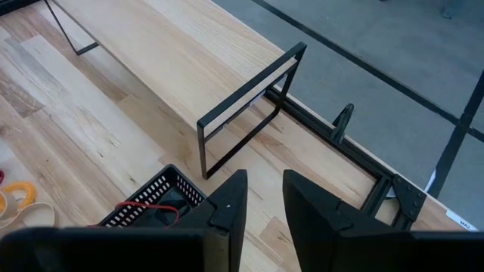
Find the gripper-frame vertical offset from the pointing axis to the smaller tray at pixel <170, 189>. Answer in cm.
It's 16.6 centimetres down.

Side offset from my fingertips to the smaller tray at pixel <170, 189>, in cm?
Something like 13.0 centimetres left.

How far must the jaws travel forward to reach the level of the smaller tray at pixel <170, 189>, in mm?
Approx. 252 millimetres.

